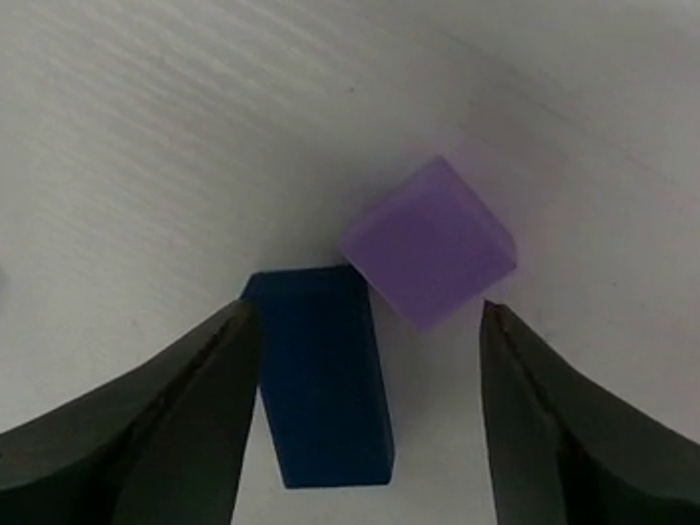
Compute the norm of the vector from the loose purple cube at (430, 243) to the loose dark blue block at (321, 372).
Roughly 4.5 cm.
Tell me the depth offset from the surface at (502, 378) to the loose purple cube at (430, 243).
Around 6.0 cm, I think.
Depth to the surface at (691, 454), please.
Close to 7.7 cm.
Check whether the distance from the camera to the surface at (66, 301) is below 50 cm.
Yes
